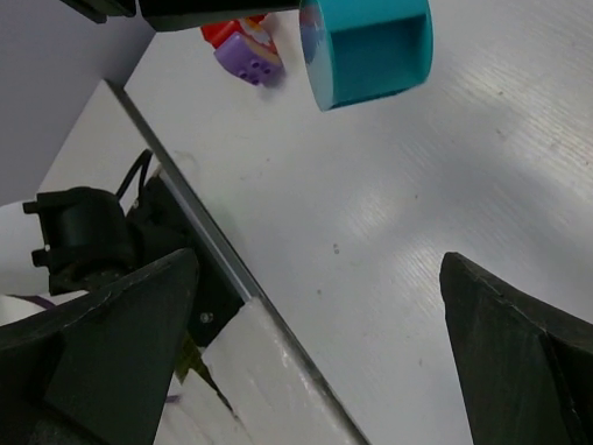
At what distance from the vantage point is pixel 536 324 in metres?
0.083

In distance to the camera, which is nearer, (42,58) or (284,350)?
(284,350)

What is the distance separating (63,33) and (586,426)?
65.9 centimetres

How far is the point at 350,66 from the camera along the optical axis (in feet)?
0.447

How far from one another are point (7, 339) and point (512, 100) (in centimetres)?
32.8

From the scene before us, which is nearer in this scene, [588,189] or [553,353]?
[553,353]

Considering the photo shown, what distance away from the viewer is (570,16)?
0.294 metres

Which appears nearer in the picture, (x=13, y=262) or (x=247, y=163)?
(x=13, y=262)

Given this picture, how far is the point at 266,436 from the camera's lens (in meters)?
0.419

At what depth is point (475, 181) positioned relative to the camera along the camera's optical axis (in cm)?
32.6

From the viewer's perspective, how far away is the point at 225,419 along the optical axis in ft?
1.485

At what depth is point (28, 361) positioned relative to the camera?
0.241 feet

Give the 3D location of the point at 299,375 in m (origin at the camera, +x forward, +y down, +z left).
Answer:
(0.402, 0.133, -0.004)

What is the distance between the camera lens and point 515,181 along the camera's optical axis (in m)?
0.309

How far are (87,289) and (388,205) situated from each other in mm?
258

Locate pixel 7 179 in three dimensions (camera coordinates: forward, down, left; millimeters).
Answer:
(669, -61, 405)

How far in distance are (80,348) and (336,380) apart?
0.323 m

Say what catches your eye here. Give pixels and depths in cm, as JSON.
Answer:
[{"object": "teal-blue lego", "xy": [371, 35], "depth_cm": 13.1}]
